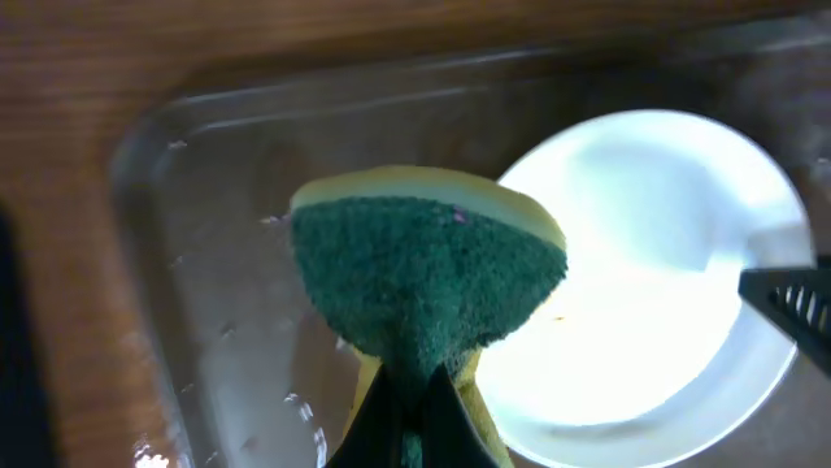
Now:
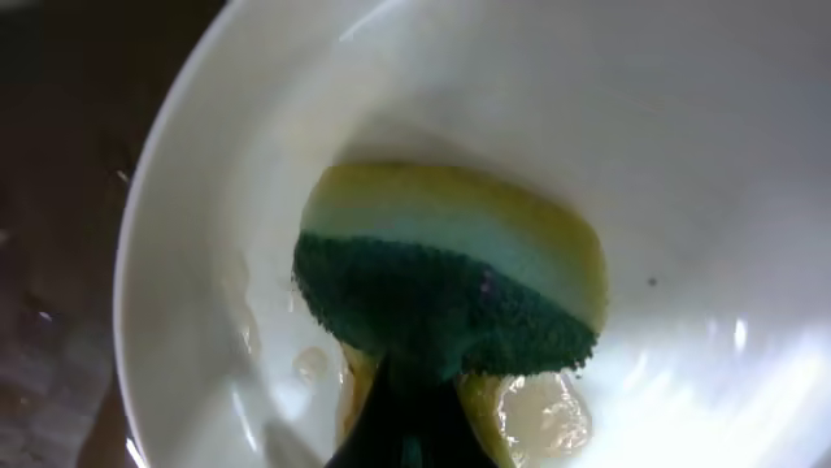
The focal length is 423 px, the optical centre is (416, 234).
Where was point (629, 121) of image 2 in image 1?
[575, 182]
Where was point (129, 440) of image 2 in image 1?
hidden
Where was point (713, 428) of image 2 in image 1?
[608, 322]
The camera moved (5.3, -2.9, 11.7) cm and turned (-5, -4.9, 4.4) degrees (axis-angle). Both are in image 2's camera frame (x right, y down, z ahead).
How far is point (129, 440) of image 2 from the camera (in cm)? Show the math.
Same point in image 1: hidden, so can't triangulate
Estimated depth ≈ 10.8 cm
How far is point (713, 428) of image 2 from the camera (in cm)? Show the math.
Same point in image 1: (608, 322)
Lens distortion: small
With the camera's turn undone = (608, 322) rotated by (5, 4.9, -4.4) degrees = (656, 270)
Parallax in y = 270 − 428 = -158 px
Pixels from centre = 270 − 234 = 36 px
Depth = (focal length × move down − pixels from centre × move ahead) / parallax = (423 × (-2.9) − 36 × 11.7) / (-158) = (-1226.7 − 421.2) / (-158) = -1647.9 / (-158) = 10.4 cm
